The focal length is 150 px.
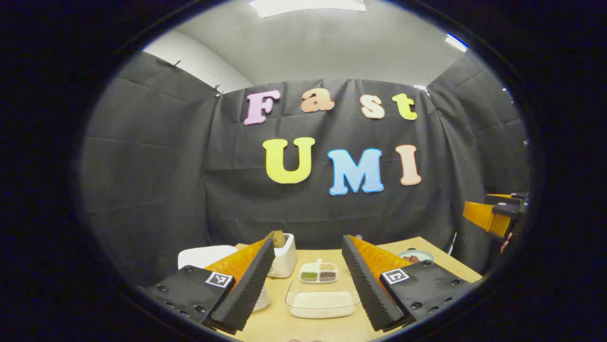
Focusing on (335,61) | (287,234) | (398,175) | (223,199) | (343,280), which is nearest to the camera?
(343,280)

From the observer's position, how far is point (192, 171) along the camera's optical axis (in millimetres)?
924

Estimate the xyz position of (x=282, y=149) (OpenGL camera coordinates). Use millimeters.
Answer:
(-149, 183, -1002)

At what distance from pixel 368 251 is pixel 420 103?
1.389 metres

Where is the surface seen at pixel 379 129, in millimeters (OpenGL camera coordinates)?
(534, 353, -939)

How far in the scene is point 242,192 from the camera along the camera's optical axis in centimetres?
100.0

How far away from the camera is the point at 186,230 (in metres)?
0.784

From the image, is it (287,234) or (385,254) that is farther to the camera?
(287,234)

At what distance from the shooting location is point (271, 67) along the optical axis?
1827 mm

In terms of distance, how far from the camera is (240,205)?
0.993 meters

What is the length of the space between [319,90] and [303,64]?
143.2 centimetres

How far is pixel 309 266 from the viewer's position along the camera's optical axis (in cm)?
62.2

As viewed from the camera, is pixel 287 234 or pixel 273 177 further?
pixel 273 177

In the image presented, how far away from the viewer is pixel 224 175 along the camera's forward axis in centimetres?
101.5

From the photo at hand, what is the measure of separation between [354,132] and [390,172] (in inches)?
15.54

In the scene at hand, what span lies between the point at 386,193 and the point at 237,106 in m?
1.374

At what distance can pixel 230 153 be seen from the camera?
1.030m

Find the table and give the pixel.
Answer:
(332, 327)
